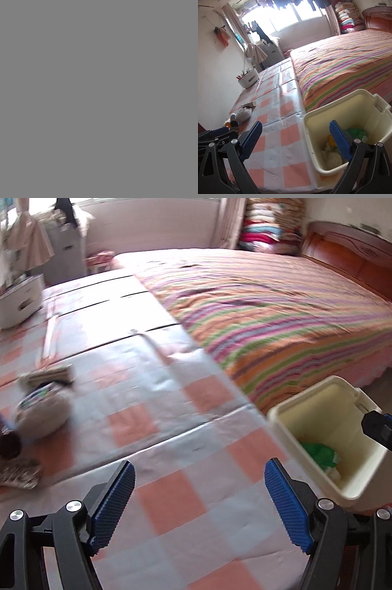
Query: Pixel column 284, row 232 vs the grey crumpled wad near column 42, row 412: is the first one nearer the camera? Answer yes or no.
Result: no
Query: Compared with the table near column 164, row 433, is pixel column 224, row 585 farther from the camera? Answer yes or no.
Result: no
Query: Depth of pixel column 326, row 520 from the viewer?
Result: The depth is 5.9 centimeters.
Query: Along the viewing direction, how far away is pixel column 254, row 582?
Result: The depth is 13.8 centimeters.
Query: Tell me how far into the scene pixel column 110, row 401 sits, measured from the camera.
Result: It's about 29.0 centimeters away.
Query: how far away is pixel column 148, row 234 from the camera in this shot
Result: 205.3 centimeters.
